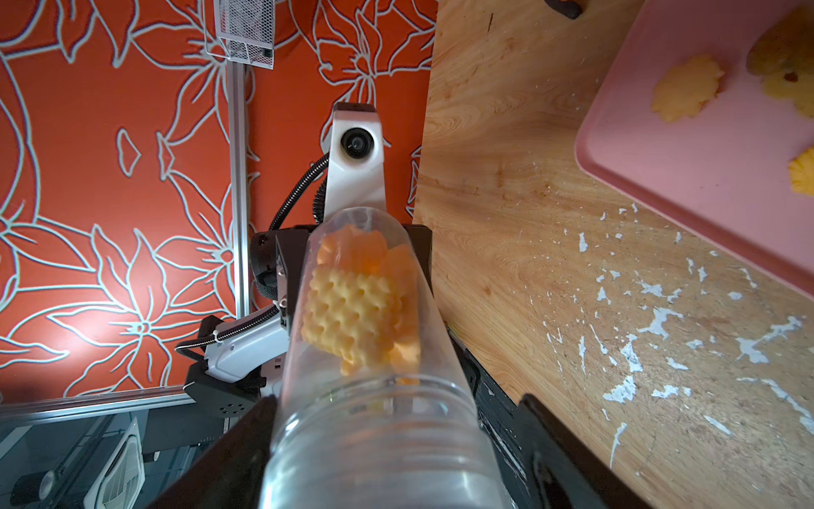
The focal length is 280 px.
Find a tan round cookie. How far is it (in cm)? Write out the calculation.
Pixel: (685, 89)
Endpoints: (668, 70), (703, 106)
Size in pixels = √((703 - 668)² + (106 - 70)²) = 50 px
Real size ≈ 4.1 cm
Depth = focal length · real size / size in pixels = 280 · 4.1 / 50 = 23.0 cm
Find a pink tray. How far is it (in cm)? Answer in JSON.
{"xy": [705, 168], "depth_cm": 21.6}
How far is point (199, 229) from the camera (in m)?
0.65
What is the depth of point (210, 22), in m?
0.56
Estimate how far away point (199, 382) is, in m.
0.37
